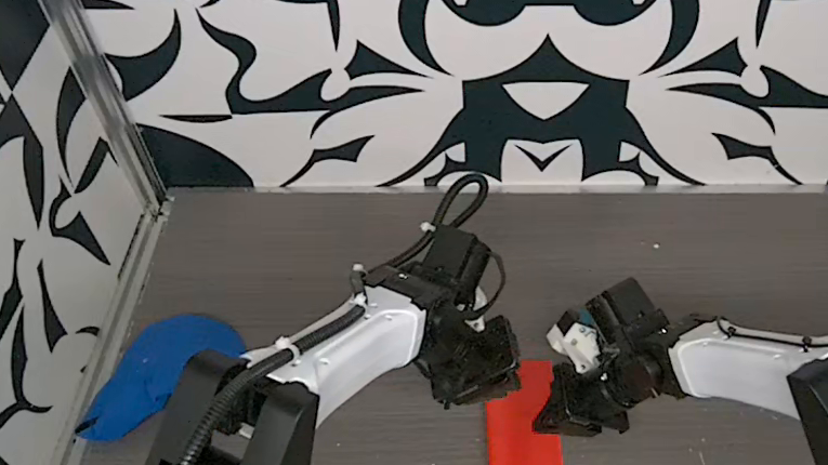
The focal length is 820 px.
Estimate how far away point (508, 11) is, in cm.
106.3
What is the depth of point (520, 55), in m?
1.11
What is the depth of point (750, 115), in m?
1.20
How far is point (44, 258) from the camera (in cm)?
100.6
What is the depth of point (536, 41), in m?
1.10
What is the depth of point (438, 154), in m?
1.24
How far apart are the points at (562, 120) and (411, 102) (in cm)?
21.8
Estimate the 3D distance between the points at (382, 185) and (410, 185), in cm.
4.5
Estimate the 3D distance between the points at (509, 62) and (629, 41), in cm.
16.3
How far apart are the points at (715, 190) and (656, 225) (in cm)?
10.8
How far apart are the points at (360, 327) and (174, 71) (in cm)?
67.7
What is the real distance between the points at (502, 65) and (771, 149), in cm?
43.9
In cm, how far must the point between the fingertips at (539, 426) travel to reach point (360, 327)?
40.9
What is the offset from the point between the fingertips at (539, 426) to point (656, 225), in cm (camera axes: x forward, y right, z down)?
28.2, 19.2, -26.0
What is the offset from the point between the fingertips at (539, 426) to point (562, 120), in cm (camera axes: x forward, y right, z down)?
19.9, 4.1, -40.7
